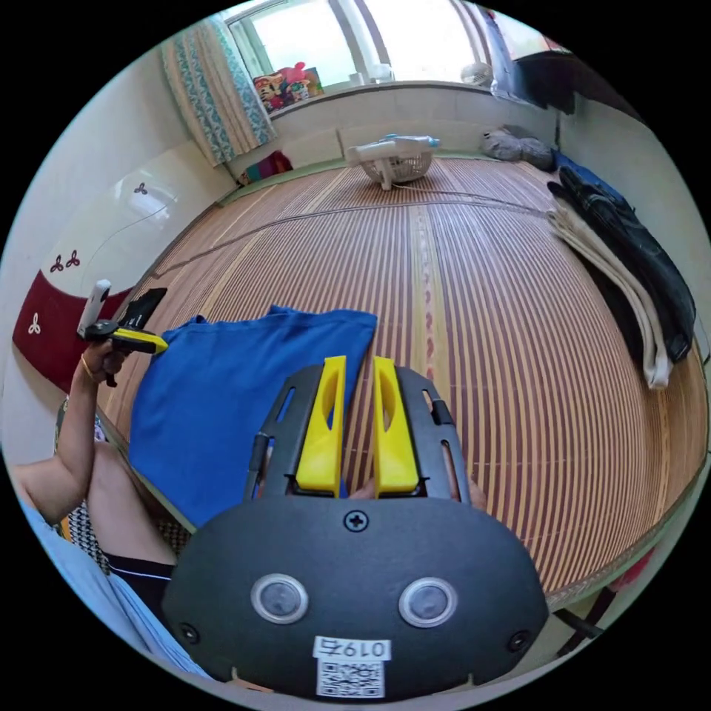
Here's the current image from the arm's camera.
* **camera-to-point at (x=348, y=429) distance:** 26.0 cm
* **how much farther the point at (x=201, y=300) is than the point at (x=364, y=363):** 21.5 cm
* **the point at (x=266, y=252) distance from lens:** 55.9 cm
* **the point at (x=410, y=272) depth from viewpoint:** 38.1 cm
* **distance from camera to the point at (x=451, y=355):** 28.3 cm
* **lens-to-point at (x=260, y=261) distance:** 54.3 cm
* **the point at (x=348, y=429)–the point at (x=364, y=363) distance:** 10.5 cm
